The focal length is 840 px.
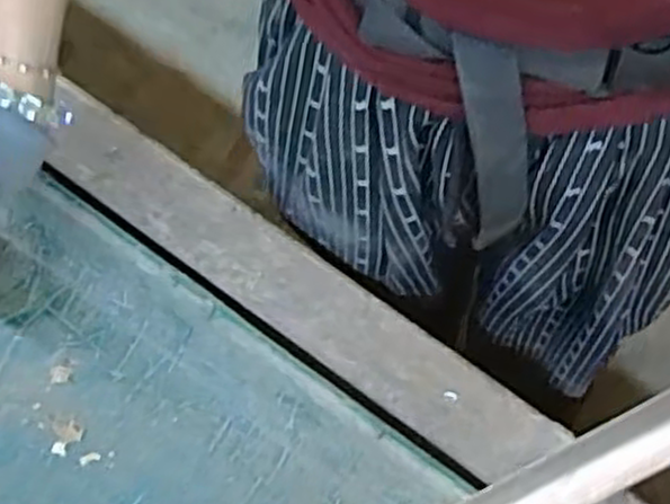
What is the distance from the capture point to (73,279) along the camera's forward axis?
51.5 centimetres

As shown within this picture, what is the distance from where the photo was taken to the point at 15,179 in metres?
0.46

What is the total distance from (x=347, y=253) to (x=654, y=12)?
0.877 feet

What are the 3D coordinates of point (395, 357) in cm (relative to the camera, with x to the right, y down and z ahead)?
(3.6, 6.3, 49.3)

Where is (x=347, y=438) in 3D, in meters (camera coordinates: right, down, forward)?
(0.008, 0.107, 0.476)

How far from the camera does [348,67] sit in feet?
1.26

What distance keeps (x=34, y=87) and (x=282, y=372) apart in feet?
0.65

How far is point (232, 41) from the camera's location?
1439 mm

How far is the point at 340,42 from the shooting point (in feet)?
1.25

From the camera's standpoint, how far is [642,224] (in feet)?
1.37

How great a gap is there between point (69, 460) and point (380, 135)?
266 millimetres

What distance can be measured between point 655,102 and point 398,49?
0.11 metres

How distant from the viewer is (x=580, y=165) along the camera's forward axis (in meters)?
0.38

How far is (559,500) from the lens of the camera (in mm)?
315

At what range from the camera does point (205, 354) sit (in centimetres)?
49.5

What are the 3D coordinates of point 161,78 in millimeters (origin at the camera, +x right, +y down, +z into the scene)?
(-274, -272, 1380)

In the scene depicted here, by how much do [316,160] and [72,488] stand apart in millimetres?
239

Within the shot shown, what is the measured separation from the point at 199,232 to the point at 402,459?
183mm
